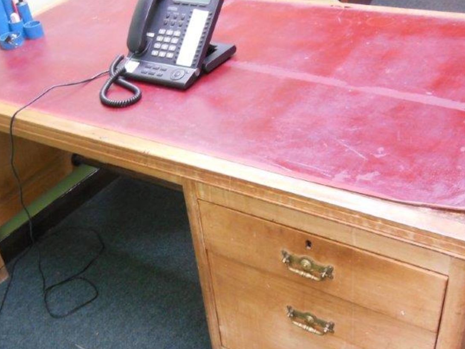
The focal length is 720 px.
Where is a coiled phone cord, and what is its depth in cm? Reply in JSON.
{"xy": [120, 82], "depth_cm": 148.4}
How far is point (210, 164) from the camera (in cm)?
122.3
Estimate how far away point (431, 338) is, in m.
1.172
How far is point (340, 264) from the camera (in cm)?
118.7
